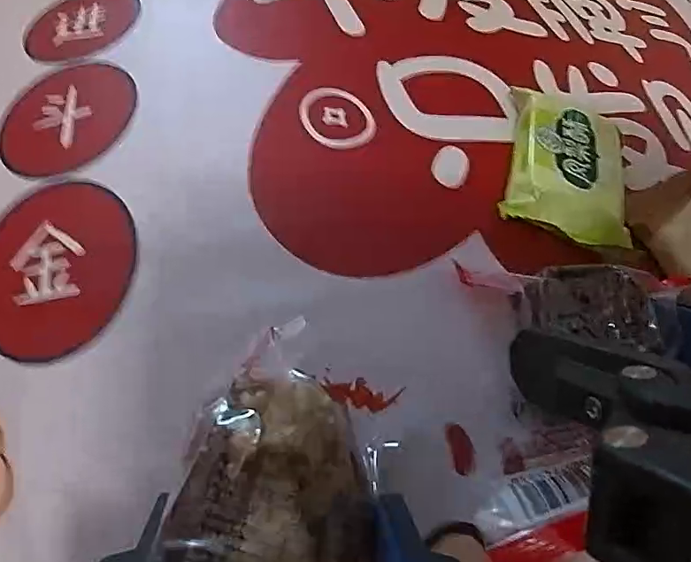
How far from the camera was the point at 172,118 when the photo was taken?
0.170 meters

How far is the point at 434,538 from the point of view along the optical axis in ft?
0.378

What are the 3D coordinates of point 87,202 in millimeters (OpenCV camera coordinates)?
(-76, -26, 150)

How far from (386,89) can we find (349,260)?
7.6 centimetres

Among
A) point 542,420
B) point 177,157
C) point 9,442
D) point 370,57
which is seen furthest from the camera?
point 370,57

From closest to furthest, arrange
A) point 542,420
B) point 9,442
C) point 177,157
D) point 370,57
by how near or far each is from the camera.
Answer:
point 9,442 < point 542,420 < point 177,157 < point 370,57

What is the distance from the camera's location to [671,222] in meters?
0.163

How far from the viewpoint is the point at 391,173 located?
0.167 metres

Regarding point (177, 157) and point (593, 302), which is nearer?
point (593, 302)

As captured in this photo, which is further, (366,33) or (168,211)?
(366,33)

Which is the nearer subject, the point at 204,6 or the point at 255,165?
the point at 255,165

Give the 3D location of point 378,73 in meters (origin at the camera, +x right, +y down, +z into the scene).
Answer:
(0.014, -0.077, 0.192)

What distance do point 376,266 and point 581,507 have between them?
0.272 feet

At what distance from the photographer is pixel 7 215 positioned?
0.146m

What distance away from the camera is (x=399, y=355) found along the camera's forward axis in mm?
137

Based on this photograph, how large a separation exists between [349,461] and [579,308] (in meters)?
0.072

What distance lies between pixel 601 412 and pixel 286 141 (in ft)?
0.400

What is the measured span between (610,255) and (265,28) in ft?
0.494

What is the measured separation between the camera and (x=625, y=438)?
0.067 meters

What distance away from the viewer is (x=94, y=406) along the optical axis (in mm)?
120

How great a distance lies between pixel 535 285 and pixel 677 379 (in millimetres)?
56

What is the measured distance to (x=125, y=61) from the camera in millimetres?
185

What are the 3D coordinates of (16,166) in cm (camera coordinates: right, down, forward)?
(-10.7, -4.3, 15.5)
